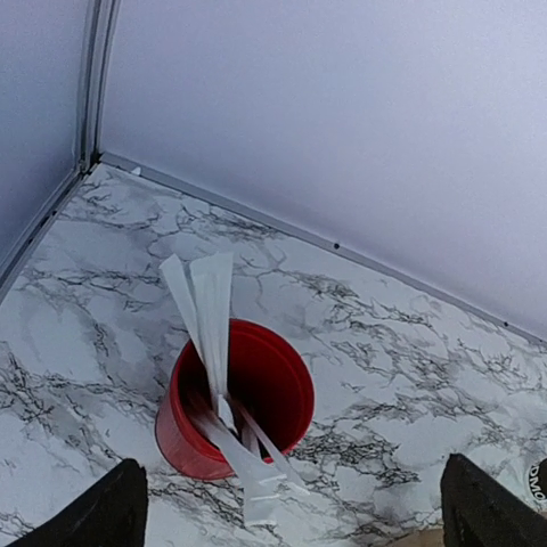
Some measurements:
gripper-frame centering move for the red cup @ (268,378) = Left: 0.8 inches, down: 5.0 inches
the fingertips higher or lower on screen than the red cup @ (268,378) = Lower
